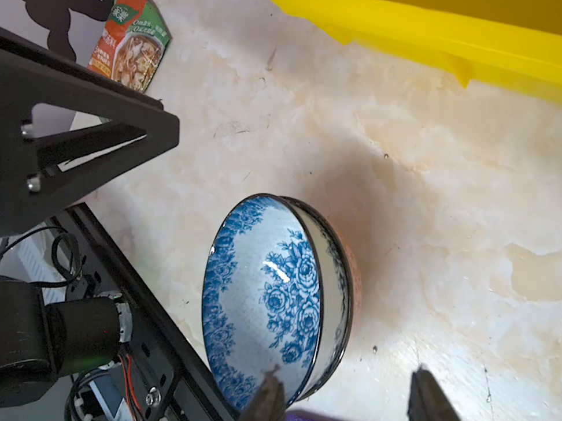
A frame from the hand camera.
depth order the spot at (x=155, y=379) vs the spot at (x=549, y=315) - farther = the spot at (x=155, y=379)
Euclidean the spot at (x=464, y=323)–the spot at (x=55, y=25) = 60 centimeters
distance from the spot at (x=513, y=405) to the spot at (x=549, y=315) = 5 centimeters
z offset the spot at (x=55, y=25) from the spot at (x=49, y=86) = 39 centimeters
